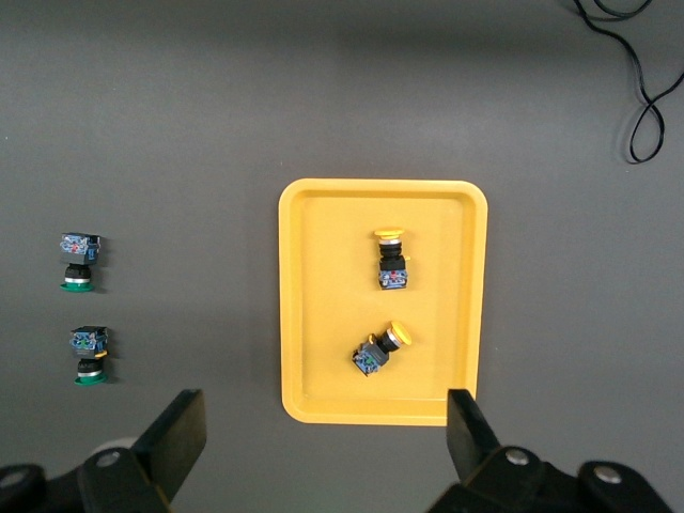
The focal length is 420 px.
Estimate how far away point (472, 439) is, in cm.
11.6
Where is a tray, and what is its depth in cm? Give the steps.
Position in the image: (333, 301)
Opposite edges: (380, 423), (383, 179)
Span in the image = sqrt((383 - 380)**2 + (423 - 179)**2) = 244 px
Real span ~ 32.9 cm
Distance = focal length * real span / span in the image = 420 * 32.9 / 244 = 56.6 cm
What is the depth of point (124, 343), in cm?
59.3
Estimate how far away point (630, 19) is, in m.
0.506
